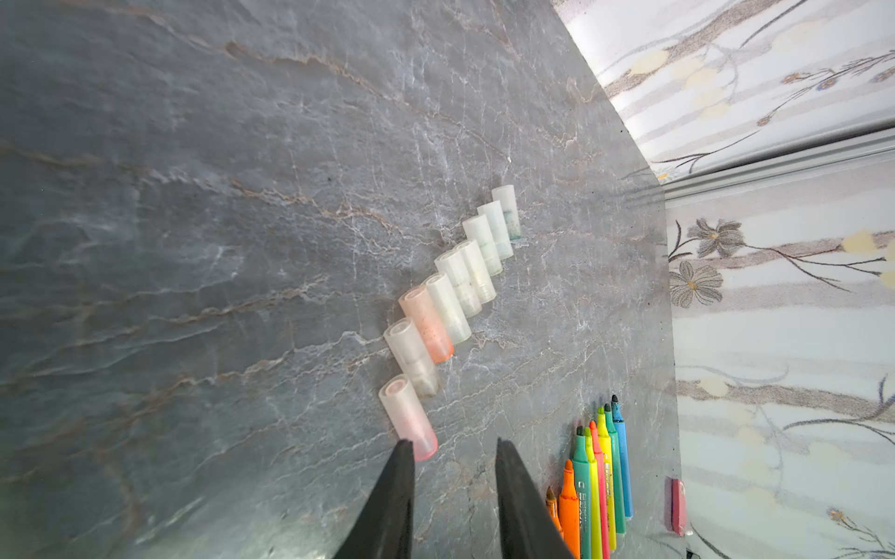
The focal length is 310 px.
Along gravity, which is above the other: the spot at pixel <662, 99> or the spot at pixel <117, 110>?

the spot at pixel <662, 99>

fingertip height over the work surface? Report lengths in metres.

0.061 m

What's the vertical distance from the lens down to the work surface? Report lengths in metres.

0.130 m

